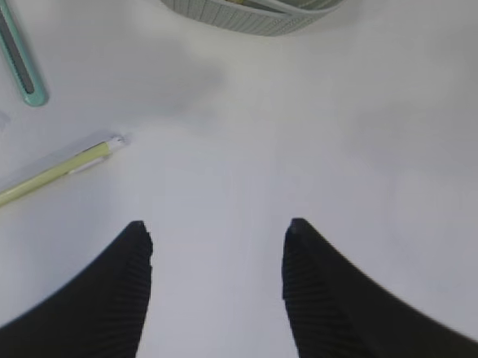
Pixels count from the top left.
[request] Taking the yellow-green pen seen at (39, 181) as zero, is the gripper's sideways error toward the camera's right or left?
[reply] right
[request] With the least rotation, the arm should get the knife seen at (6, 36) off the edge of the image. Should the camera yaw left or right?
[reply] right
